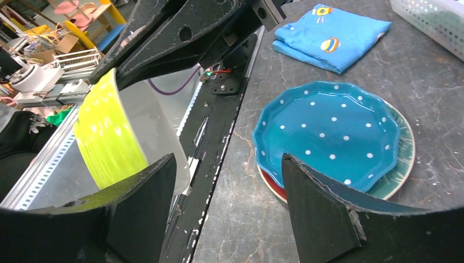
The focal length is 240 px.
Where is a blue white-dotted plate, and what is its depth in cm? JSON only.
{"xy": [329, 137], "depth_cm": 34.7}
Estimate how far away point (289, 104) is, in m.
0.40
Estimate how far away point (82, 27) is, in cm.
260.6
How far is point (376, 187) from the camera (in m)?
0.29
